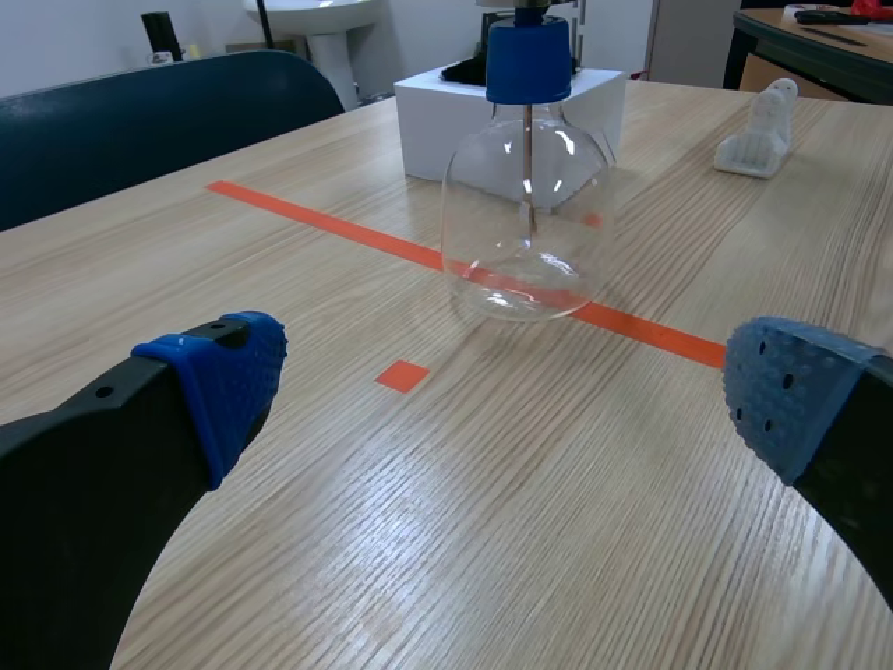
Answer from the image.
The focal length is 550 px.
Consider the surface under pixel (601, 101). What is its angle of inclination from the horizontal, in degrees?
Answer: 89
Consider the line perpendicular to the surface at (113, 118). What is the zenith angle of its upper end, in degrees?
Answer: 59
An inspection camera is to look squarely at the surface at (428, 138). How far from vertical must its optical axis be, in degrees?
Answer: 85
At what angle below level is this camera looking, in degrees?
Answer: 36
